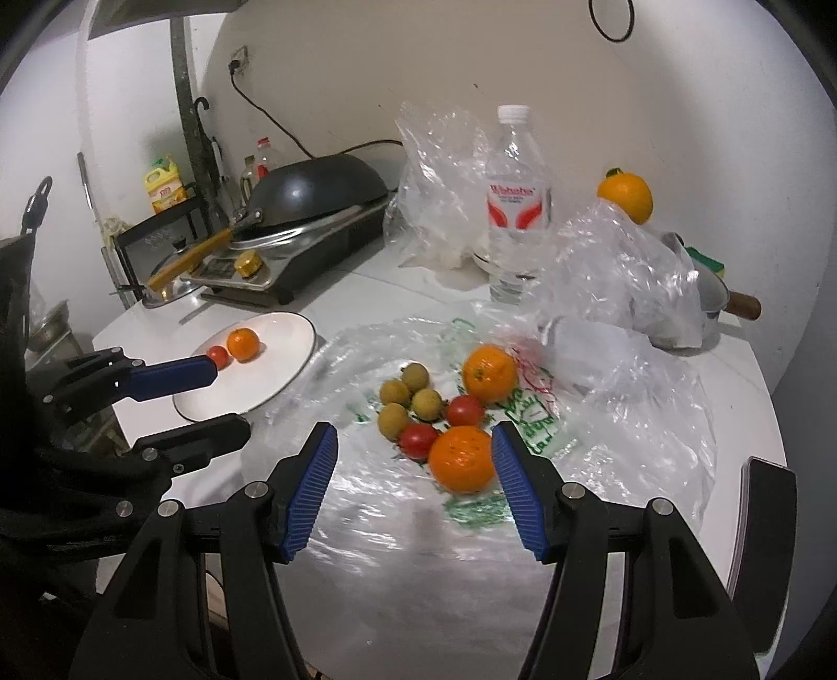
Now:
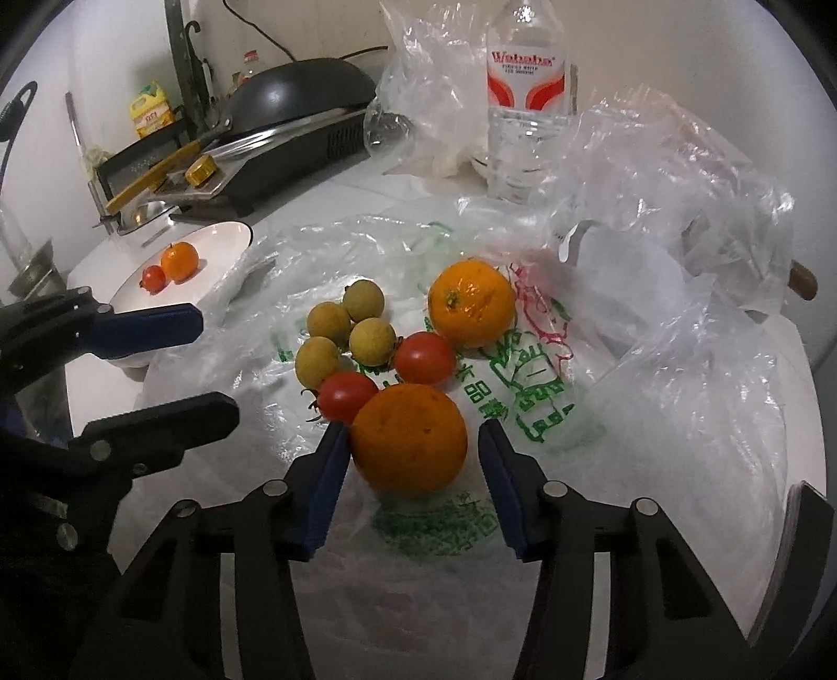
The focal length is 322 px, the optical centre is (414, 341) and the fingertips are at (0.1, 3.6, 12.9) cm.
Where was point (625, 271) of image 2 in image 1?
[586, 343]
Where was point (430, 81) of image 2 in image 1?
[442, 201]
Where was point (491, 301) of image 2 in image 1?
[503, 372]
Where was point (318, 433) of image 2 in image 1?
[399, 465]
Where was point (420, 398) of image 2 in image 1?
[470, 433]
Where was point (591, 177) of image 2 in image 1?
[561, 280]
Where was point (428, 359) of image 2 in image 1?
[468, 412]
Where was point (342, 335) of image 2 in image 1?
[406, 401]
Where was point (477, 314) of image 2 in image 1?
[495, 381]
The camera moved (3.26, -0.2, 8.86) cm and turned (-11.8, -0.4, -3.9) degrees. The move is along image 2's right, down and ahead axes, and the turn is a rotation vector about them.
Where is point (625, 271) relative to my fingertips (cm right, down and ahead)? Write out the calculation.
Match in image 1: (586, 343)
Lens distortion: too large to triangulate
Depth by eye ≈ 11.8 cm
Right of the camera ≈ 9.4 cm
Down from the camera ≈ -3.1 cm
Offset = (right, down, depth) - fingertips = (9.4, -3.1, 11.8) - (0.1, 3.6, 12.9) = (9.3, -6.7, -1.1) cm
If I closed now, would that point be between the fingertips? no
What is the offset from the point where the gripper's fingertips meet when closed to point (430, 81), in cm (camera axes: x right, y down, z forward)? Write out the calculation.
Match in image 1: (442, 201)
Lens distortion: too large to triangulate
Depth by eye ≈ 20.3 cm
Right of the camera ≈ 1.3 cm
Down from the camera ≈ -21.7 cm
Offset = (right, down, depth) - fingertips = (1.3, -21.7, 20.3) - (0.1, 3.6, 12.9) = (1.2, -25.3, 7.4) cm
If I closed now, would that point be between the fingertips? no
